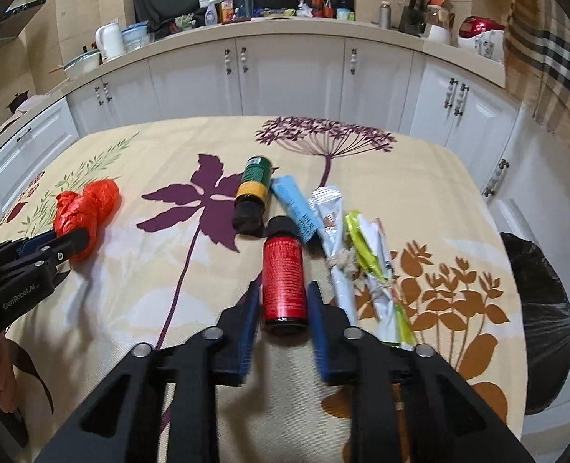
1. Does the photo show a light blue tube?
yes
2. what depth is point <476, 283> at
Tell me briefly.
Looks like 12.7 cm.
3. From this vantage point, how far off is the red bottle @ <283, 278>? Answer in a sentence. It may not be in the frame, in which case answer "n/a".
The depth is 11.8 cm.
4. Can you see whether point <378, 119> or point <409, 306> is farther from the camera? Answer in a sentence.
The farther one is point <378, 119>.
